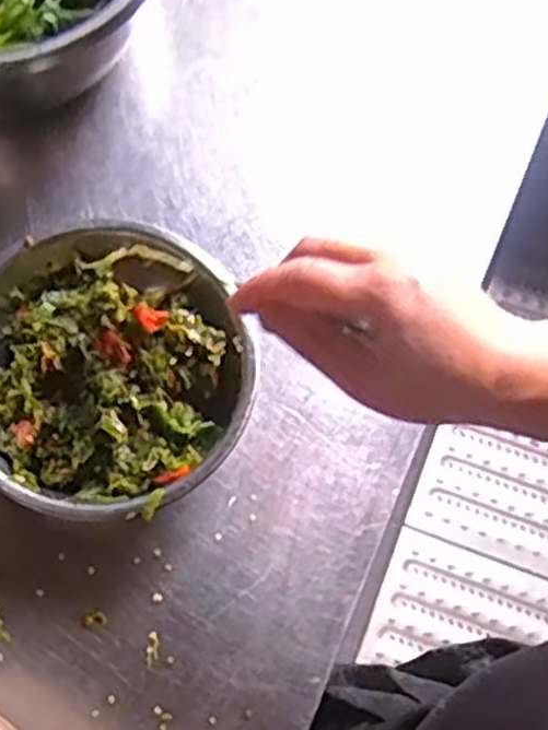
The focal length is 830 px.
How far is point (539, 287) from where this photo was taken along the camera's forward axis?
5.076ft

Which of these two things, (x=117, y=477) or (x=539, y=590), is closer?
(x=117, y=477)

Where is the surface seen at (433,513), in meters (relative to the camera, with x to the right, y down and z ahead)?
(0.261, 0.248, 1.392)

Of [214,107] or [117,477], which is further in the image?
[214,107]

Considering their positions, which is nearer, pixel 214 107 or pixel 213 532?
pixel 213 532

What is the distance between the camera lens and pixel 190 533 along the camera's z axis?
0.514 metres

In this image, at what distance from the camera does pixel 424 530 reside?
138.0cm

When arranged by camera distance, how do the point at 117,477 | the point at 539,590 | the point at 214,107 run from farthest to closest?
the point at 539,590 → the point at 214,107 → the point at 117,477

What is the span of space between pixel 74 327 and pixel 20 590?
16.5 centimetres

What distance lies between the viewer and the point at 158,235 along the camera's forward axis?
0.540 metres

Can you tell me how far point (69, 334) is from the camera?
1.648ft

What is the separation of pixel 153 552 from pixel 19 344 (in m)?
0.155

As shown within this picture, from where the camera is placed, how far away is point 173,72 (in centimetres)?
66.0

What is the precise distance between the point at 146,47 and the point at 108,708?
0.479 m

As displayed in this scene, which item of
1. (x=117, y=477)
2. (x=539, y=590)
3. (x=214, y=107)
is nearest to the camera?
(x=117, y=477)

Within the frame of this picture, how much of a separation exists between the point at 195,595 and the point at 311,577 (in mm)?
74

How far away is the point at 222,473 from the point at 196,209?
191 mm

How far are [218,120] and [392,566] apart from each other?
88.8cm

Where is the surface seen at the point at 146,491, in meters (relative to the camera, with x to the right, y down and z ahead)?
(-0.076, 0.074, 0.483)

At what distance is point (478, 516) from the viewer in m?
1.395

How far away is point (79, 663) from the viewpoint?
47.3 cm

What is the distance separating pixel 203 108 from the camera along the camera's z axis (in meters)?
0.642

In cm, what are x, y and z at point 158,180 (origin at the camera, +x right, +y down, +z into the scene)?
(-8.3, -12.4, 61.5)
